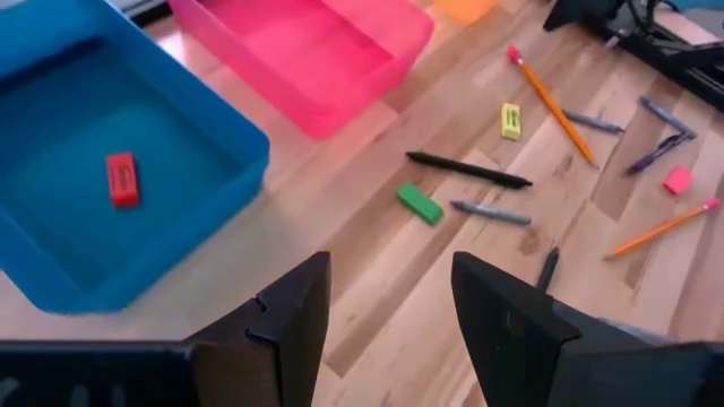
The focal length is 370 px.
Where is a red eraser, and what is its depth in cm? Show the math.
Location: (120, 179)
Edge pixels: (108, 182), (137, 178)
Size in pixels = sqrt((137 - 108)^2 + (182 - 178)^2) = 29 px
Physical size: about 2.4 cm
Distance = focal length * physical size / size in pixels = 370 * 2.4 / 29 = 30.6 cm
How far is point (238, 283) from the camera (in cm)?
31.0
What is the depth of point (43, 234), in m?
0.296
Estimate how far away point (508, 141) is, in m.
0.432
